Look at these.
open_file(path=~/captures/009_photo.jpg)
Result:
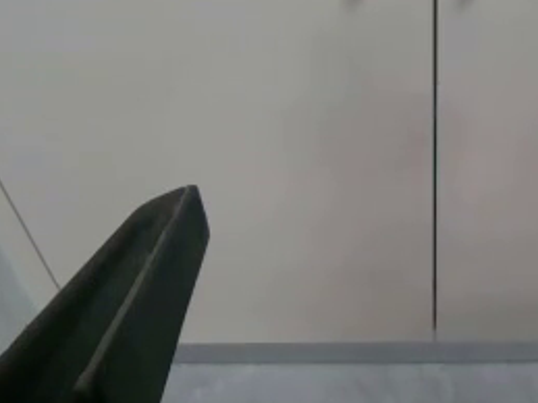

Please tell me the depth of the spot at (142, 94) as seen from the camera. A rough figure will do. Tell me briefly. 23 inches or so.
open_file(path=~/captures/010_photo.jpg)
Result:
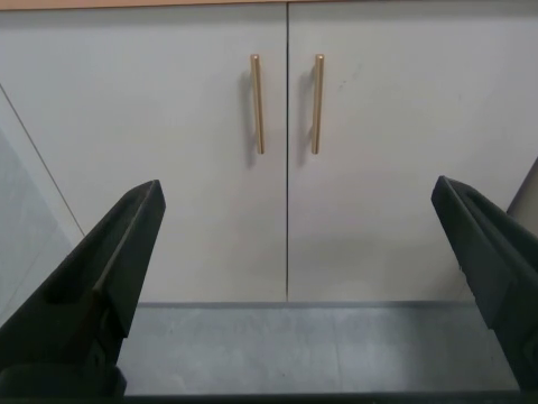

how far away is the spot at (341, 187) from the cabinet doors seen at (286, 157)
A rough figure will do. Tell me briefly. Approximately 4 inches.
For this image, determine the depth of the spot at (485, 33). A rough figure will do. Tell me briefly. Somewhere near 17 inches.
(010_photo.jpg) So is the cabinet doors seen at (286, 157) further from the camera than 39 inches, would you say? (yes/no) No
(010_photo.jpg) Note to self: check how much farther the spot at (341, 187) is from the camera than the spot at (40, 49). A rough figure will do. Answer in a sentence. My estimate is 6 inches.
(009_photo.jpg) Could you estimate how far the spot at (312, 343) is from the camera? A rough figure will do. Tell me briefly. Approximately 33 inches.
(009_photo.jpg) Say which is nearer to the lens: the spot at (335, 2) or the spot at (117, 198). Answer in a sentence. The spot at (335, 2) is closest.
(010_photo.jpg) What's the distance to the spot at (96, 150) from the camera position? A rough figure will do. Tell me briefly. 22 inches or so.
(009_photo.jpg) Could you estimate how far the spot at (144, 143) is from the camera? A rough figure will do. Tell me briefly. Approximately 24 inches.
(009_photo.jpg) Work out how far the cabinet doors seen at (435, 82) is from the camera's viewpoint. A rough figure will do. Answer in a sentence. The camera is 21 inches from the cabinet doors seen at (435, 82).
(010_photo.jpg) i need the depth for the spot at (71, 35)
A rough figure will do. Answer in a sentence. I'd estimate 18 inches.
